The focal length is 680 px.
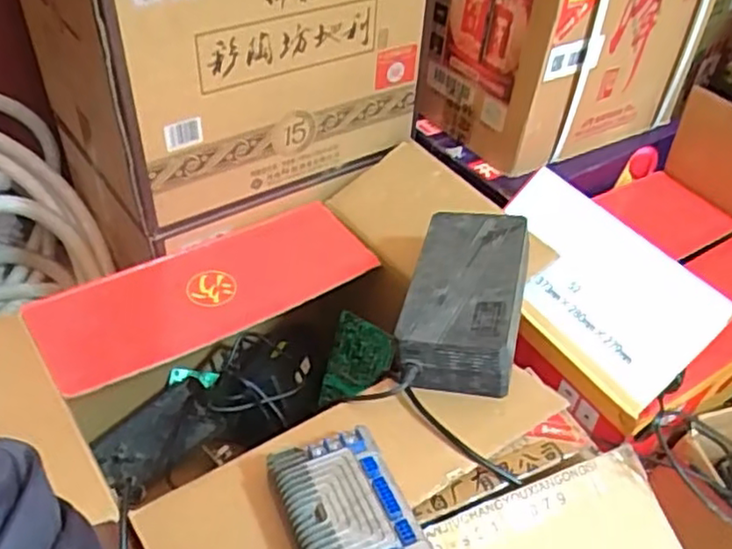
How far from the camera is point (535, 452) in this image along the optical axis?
1.930 feet

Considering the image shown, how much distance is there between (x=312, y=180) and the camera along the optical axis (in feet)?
2.775

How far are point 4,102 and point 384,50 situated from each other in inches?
21.25

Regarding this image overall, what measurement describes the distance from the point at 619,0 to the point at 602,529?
0.566 meters

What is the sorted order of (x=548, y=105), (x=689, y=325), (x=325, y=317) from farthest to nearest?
(x=325, y=317) > (x=548, y=105) > (x=689, y=325)

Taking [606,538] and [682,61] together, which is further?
[682,61]

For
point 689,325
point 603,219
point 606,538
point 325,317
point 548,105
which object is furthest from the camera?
point 325,317

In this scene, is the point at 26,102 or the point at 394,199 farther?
the point at 26,102

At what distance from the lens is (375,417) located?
23.91 inches

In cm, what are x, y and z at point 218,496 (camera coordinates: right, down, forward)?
(-12.3, 18.5, 56.3)

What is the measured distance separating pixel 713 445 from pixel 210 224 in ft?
2.086

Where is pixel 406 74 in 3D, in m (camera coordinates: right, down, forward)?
(0.050, -0.248, 0.839)

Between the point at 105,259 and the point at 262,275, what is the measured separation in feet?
0.969

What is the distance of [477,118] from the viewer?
87.5cm

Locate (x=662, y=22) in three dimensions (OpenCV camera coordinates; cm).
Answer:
(36.1, -30.8, 82.6)

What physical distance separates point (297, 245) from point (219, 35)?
0.847 ft

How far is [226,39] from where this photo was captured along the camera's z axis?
25.98 inches

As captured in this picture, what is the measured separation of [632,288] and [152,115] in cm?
51.3

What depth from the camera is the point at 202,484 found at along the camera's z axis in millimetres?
572

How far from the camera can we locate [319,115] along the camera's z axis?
2.588 ft

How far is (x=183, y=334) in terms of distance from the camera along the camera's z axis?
2.295 feet

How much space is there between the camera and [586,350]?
700mm

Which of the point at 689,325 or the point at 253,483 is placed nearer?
the point at 253,483
